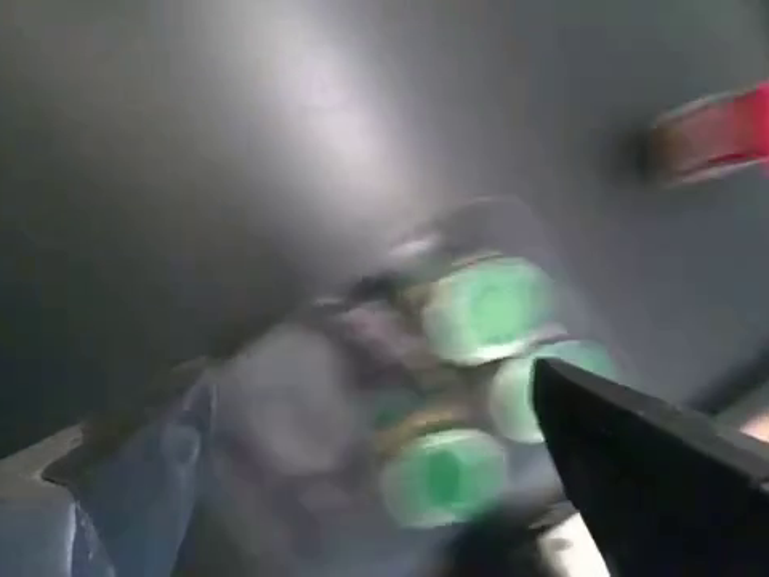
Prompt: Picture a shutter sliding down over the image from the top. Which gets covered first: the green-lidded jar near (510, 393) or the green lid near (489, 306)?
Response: the green lid

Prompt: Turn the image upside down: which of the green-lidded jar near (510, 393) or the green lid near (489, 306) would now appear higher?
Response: the green-lidded jar

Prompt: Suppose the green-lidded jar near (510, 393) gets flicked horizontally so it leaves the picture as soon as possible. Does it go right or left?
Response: right

